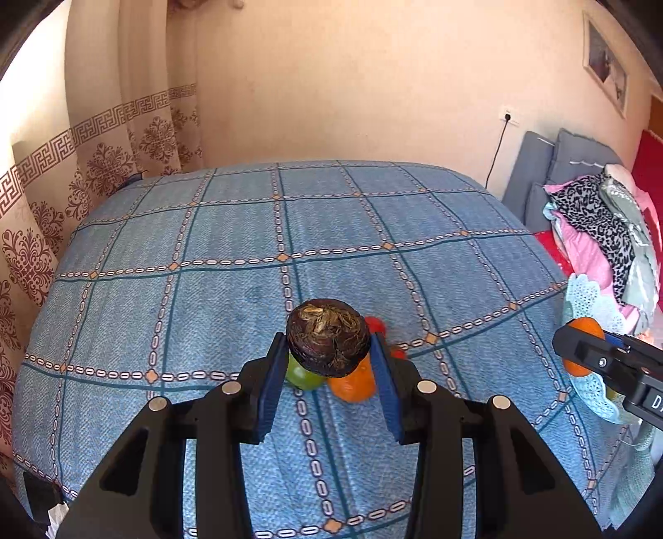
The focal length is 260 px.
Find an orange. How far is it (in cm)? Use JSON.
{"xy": [357, 386], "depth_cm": 16.4}
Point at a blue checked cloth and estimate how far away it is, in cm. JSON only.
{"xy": [176, 285], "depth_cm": 23.3}
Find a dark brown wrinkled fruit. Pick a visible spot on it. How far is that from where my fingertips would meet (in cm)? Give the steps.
Where the fingertips would meet: at (328, 340), depth ≈ 13.1 cm
Dark brown wrinkled fruit: at (327, 333), depth ≈ 11.0 cm
Ahead = object depth − fingertip depth = 11.0 − 13.1 = -2.1 cm
Right of the fingertips ≈ 0.0 cm
Down from the fingertips ≈ -0.8 cm
Straight-line distance = √(ahead² + right² + down²) = √((-2.1)² + 0.0² + (-0.8)²) = 2.2 cm
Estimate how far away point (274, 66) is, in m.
0.74
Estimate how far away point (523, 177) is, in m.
1.11
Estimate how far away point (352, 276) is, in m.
0.27
